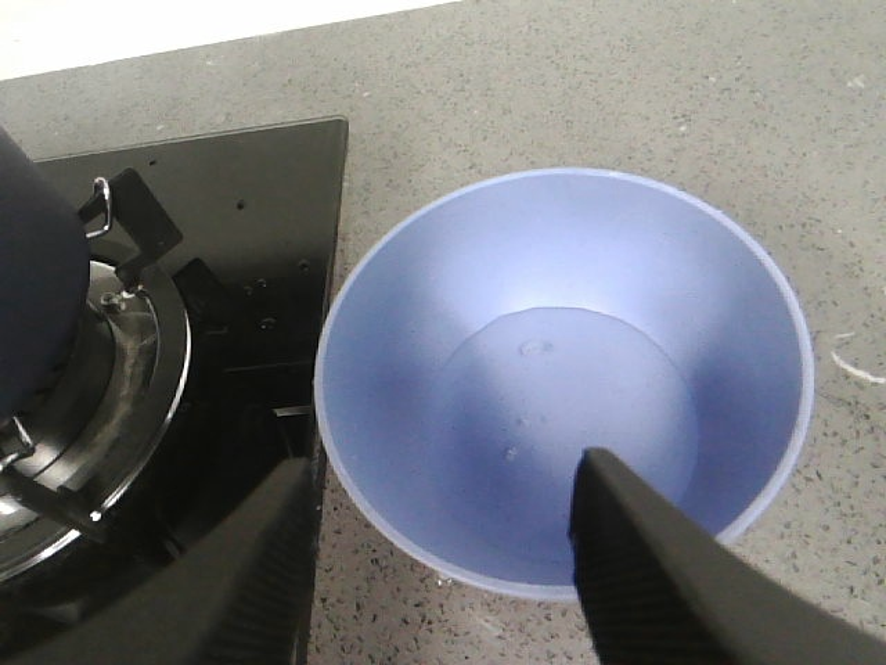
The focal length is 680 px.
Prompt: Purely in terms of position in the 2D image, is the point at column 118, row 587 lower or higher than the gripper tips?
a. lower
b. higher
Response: a

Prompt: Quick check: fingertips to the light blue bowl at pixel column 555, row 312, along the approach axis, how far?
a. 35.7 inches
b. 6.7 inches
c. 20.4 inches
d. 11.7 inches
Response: b

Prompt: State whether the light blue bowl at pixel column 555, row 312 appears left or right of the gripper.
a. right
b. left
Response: a

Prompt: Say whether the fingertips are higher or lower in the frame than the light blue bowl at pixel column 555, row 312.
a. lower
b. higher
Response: a

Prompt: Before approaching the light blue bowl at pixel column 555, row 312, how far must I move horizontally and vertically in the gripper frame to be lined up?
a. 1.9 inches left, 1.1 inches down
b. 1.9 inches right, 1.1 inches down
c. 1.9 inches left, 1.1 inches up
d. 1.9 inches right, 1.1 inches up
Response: b

